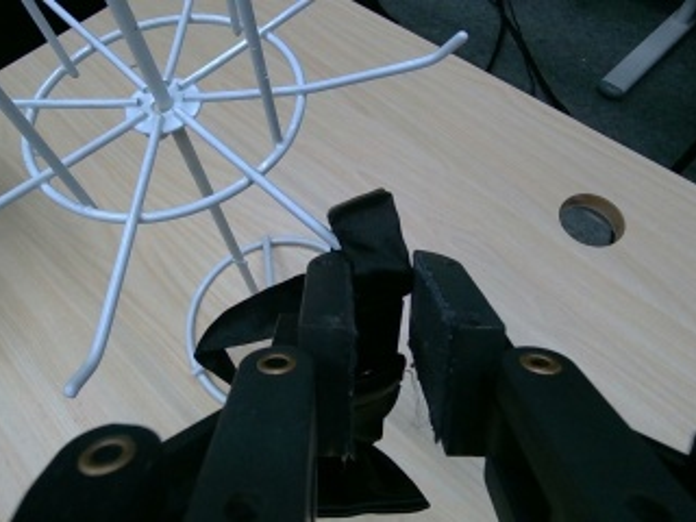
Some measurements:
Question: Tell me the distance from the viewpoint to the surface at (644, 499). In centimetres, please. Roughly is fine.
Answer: around 5 cm

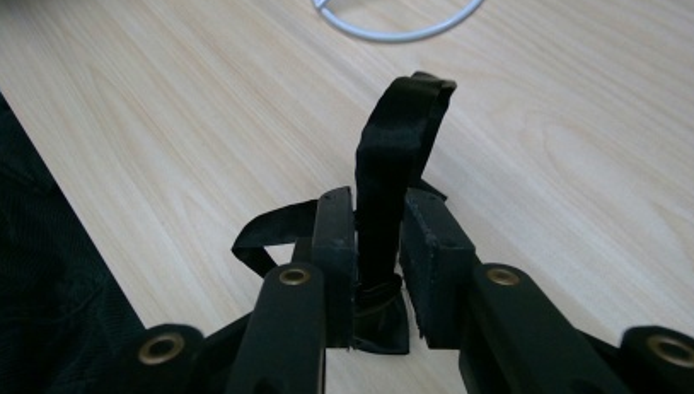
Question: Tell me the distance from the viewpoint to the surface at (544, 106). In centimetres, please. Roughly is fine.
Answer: around 23 cm

